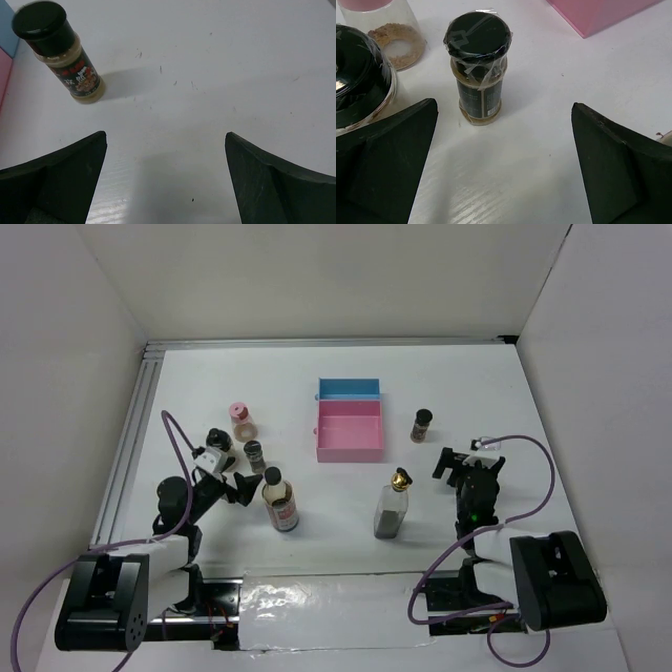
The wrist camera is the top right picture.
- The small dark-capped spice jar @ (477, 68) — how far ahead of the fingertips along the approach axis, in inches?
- 0.8 in
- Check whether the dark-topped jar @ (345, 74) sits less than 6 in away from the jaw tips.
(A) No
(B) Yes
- B
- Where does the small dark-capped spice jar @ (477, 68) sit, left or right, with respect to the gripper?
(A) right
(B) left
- B
